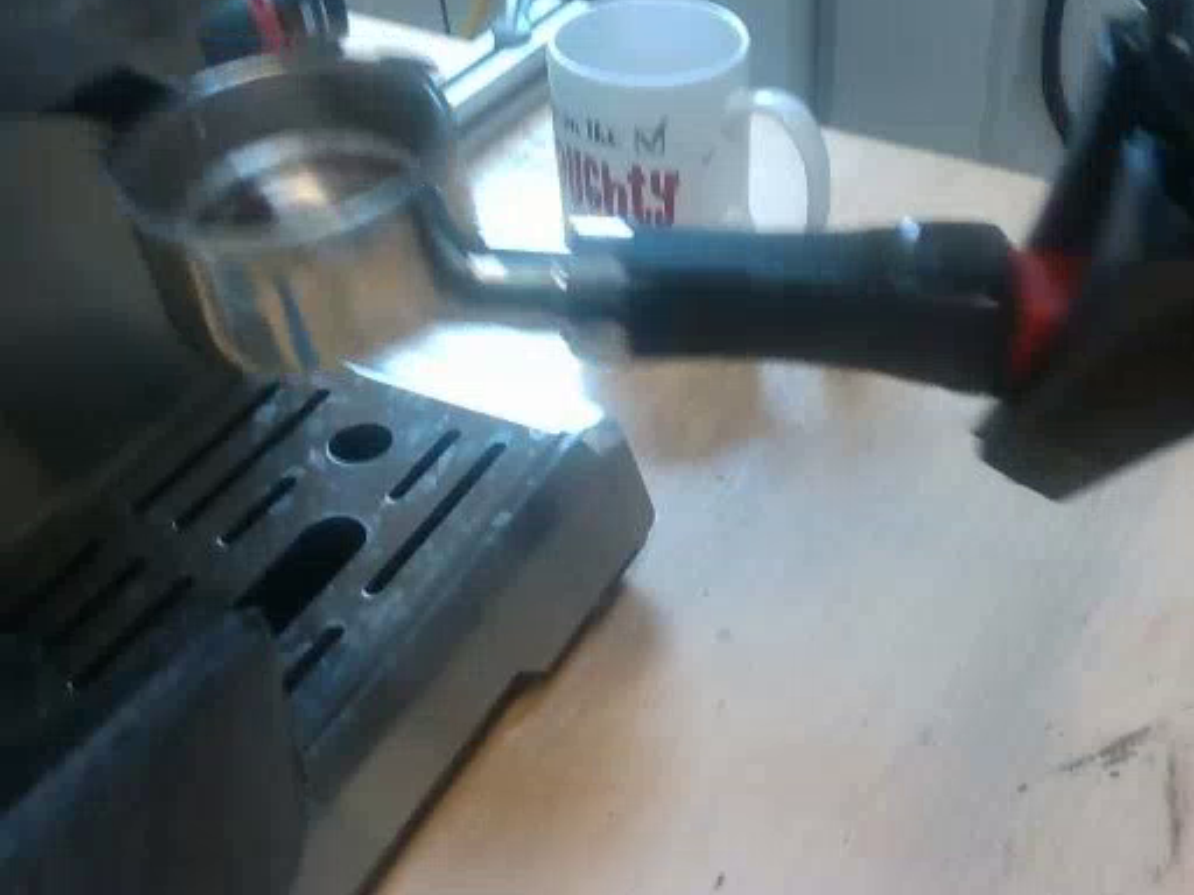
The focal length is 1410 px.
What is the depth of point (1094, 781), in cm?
39.9
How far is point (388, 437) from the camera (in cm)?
42.9
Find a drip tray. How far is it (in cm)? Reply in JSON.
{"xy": [423, 546], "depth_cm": 38.9}
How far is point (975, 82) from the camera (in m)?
1.44
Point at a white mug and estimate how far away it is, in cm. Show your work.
Pixel: (656, 101)
Endpoints: (552, 108), (807, 111)
Span in pixels = √((807 − 552)² + (111 − 108)²) = 255 px
True span ≈ 10.1 cm
Depth = focal length × true span ÷ span in pixels = 1410 × 10.1 ÷ 255 = 55.8 cm
